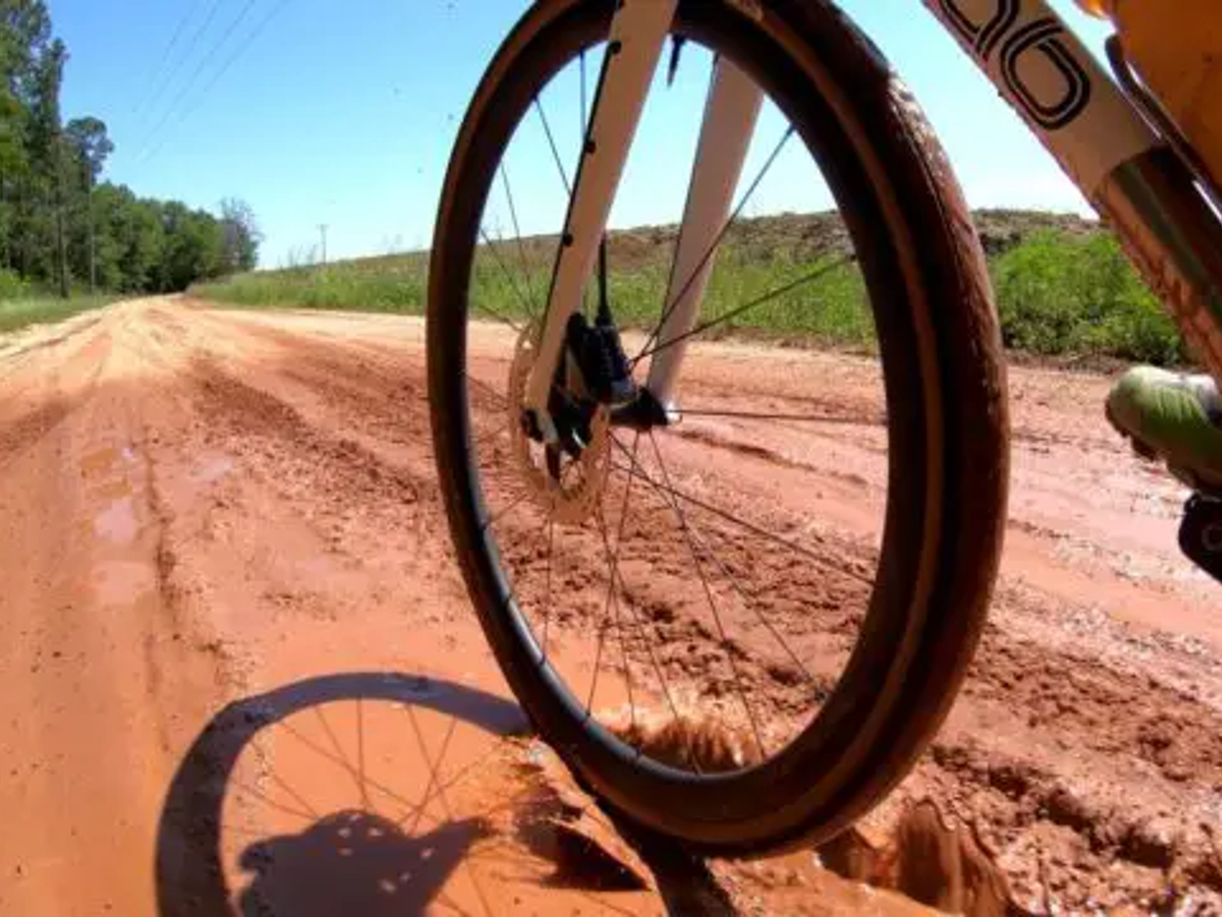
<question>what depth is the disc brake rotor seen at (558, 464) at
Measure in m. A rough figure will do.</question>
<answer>Around 0.89 meters.</answer>
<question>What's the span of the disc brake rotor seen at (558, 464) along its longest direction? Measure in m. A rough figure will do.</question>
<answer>Around 0.14 meters.</answer>
